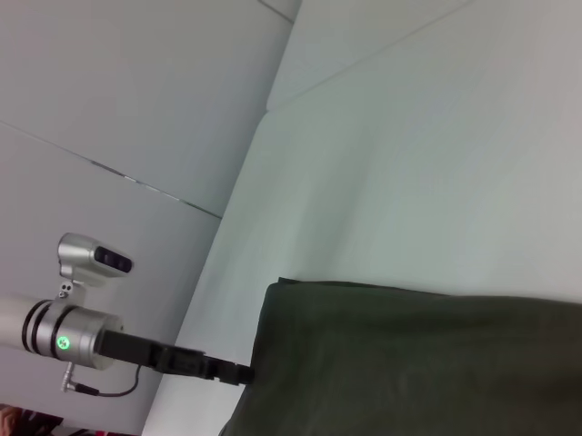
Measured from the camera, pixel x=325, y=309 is 523 mm away.
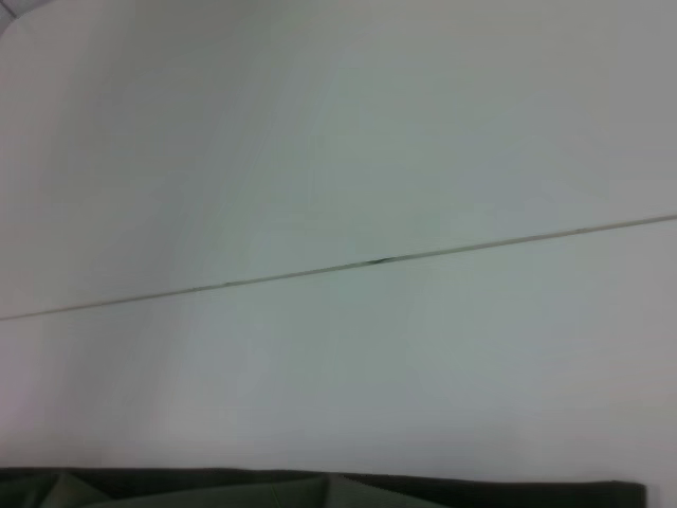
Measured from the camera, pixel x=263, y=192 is 488 mm away.
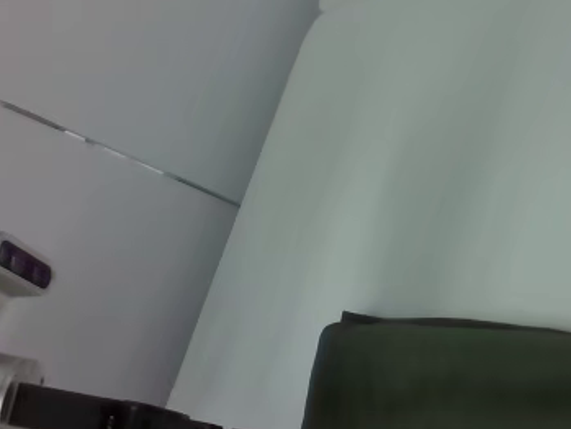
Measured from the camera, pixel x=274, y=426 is 716 mm away.
